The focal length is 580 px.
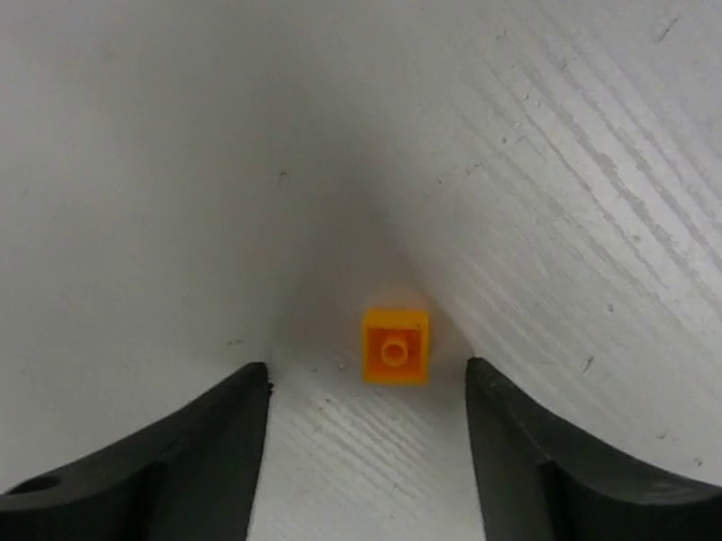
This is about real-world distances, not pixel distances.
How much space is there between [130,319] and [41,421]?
0.146 ft

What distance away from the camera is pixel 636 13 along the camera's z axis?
0.404 ft

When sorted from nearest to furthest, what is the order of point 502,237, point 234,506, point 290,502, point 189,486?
1. point 189,486
2. point 234,506
3. point 502,237
4. point 290,502

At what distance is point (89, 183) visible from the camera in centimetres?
14.5

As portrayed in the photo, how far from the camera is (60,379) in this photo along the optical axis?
0.162 metres

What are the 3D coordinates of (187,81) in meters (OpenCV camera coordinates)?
(-0.040, -0.043, 0.136)

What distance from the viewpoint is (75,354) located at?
15.9 cm

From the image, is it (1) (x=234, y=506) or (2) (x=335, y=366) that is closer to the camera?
(1) (x=234, y=506)

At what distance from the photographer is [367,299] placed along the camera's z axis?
14.6 centimetres

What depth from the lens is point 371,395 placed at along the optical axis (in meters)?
0.154

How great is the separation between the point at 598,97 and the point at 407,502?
117 millimetres

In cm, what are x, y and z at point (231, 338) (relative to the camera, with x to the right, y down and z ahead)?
(-3.4, 1.8, 15.3)

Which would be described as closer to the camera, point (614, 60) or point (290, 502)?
point (614, 60)

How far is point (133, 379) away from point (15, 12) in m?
0.093

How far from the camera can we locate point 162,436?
9.5cm

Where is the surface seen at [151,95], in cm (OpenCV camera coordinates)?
(-4.9, -4.1, 13.8)

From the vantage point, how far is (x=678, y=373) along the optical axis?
144mm

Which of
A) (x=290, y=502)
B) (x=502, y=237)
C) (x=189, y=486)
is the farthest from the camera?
(x=290, y=502)

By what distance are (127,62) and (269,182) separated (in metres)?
0.042

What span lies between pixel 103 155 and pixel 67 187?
0.013 m

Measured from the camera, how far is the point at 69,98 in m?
0.140

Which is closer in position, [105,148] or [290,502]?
[105,148]

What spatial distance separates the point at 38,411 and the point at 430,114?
13.5 centimetres
